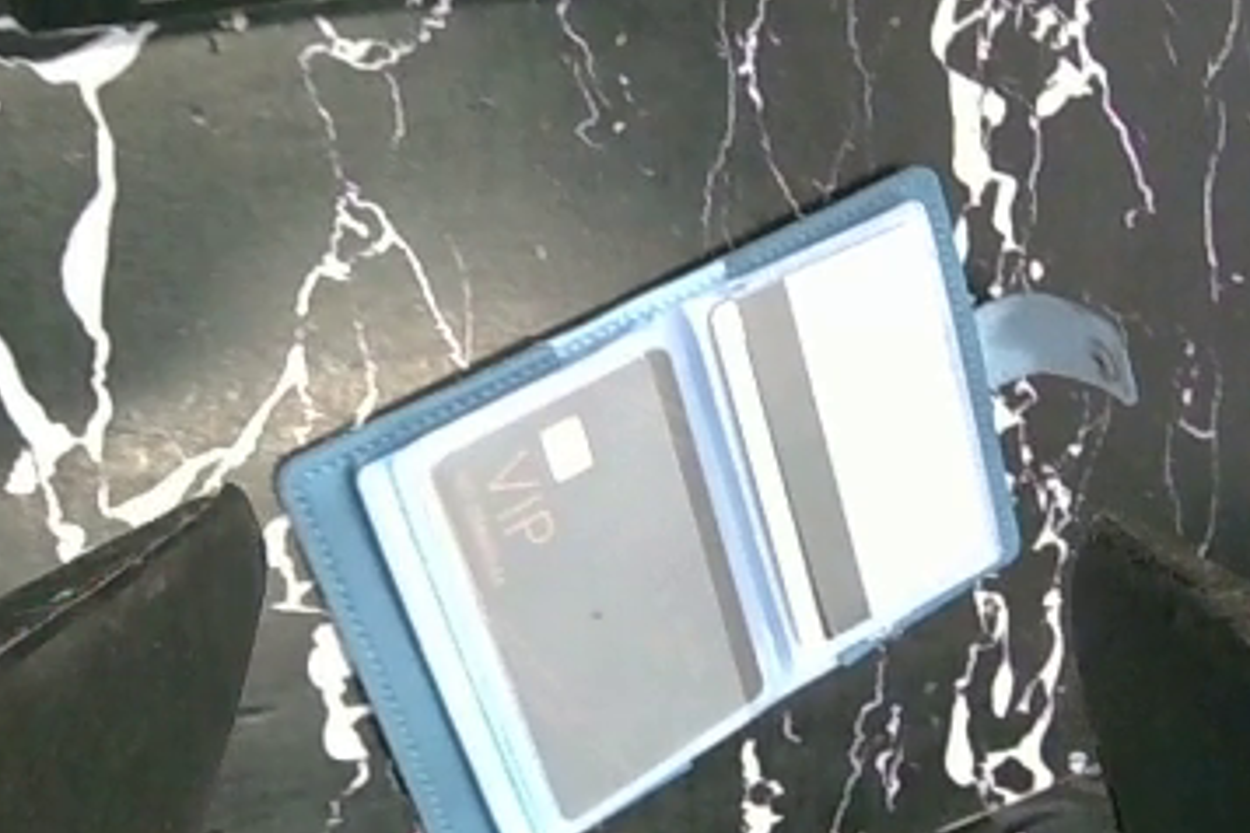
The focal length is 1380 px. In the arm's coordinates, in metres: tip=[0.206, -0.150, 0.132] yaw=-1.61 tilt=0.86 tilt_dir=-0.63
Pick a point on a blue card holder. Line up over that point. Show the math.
Blue card holder: at (603, 547)
Spot straight below the gripper: (312, 351)
Error right in the picture ≈ 0.053 m
Error up in the picture ≈ -0.044 m
Picture right, in the arm's axes = (cos(yaw), sin(yaw)) = (cos(-1.61), sin(-1.61)) = (-0.039, -0.999)
Picture up, in the arm's axes = (-sin(yaw), cos(yaw)) = (0.999, -0.039)
Move = error right × picture right + error up × picture up = 0.053 × (-0.039, -0.999) + (-0.044) × (0.999, -0.039) = (-0.046, -0.051) m
Target = tip + move = (0.206, -0.150) + (-0.046, -0.051) = (0.160, -0.201) m
Length of the move = √((-0.046)² + (-0.051)²) = 0.069 m
Lined up before moving (within 0.02 m)? 0.069 ≥ 0.02, so no
